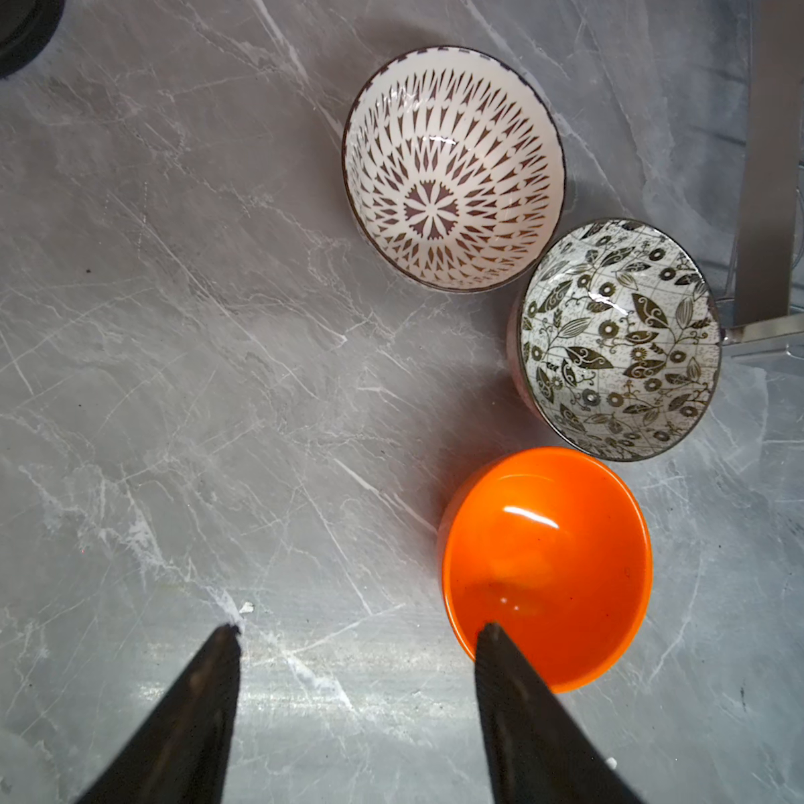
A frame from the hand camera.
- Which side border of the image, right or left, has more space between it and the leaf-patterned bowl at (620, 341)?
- Left.
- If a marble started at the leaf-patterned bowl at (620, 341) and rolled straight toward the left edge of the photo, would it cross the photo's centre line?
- Yes.
